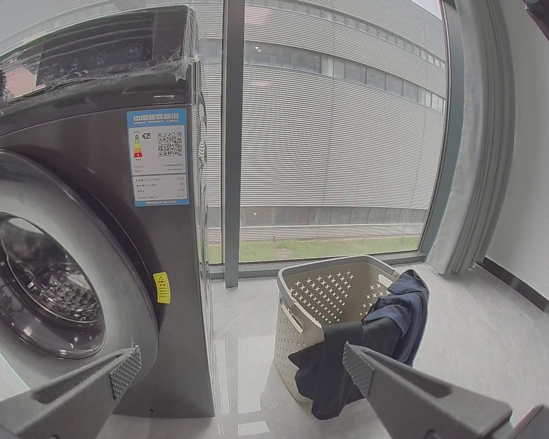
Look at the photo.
Q1. In terms of distance from the camera, does the spot at pixel (386, 74) exceed the spot at pixel (311, 49)?
1: Yes
2: No
A1. 1: Yes

Q2. Tell me the distance between the camera and the spot at pixel (64, 179).
1: 26.0 cm
2: 17.0 cm
A2. 2: 17.0 cm

Q3. Estimate depth: the spot at pixel (128, 179).
1: 41.5 cm
2: 21.2 cm
A3. 2: 21.2 cm

Q4. the spot at pixel (145, 99) vs the spot at pixel (392, 85), which is further away
1: the spot at pixel (145, 99)
2: the spot at pixel (392, 85)
A4. 2: the spot at pixel (392, 85)

Q5. What depth does the camera see the spot at pixel (179, 162) at?
1: 12.2 cm
2: 41.0 cm
3: 6.7 cm
4: 22.4 cm
A5. 4: 22.4 cm

Q6. How far apart, point to point, are the spot at pixel (311, 49) and the spot at pixel (386, 74)?
1: 47.2 cm
2: 87.0 cm
A6. 1: 47.2 cm

